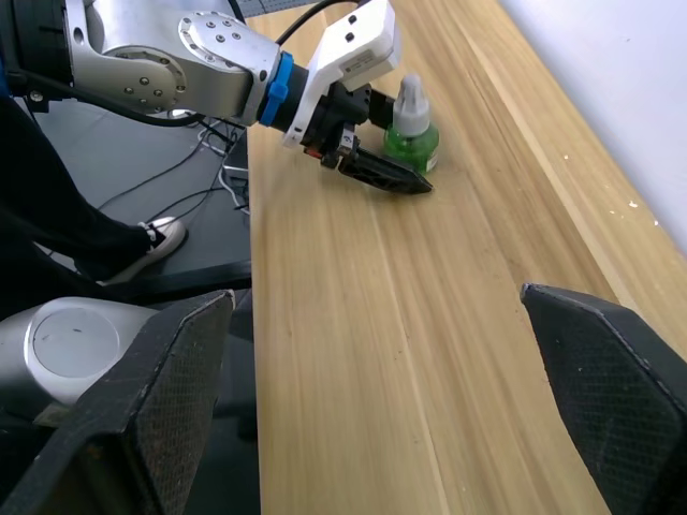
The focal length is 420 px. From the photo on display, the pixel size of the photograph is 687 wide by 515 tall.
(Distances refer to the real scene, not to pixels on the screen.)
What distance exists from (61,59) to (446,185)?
10.57 inches

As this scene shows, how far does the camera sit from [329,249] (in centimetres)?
31.7

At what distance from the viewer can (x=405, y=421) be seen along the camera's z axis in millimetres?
250

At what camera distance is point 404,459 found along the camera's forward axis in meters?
0.24

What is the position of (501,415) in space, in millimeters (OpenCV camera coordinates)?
(92, 94, 245)

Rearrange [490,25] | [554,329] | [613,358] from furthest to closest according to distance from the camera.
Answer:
[490,25] → [554,329] → [613,358]

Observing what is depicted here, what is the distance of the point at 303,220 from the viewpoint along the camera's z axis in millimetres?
332

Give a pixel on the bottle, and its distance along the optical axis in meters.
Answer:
(411, 136), 0.318 meters

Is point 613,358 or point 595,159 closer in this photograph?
point 613,358

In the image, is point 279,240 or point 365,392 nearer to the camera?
point 365,392

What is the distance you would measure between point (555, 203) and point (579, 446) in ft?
0.90

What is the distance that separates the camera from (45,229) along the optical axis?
0.84m

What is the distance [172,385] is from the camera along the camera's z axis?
67 mm

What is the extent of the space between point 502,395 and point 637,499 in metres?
0.20

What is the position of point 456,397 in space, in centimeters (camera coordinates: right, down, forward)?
(6.8, 8.6, 25.3)

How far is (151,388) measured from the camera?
62mm

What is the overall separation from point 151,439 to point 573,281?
11.30 inches

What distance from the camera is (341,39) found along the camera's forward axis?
262mm
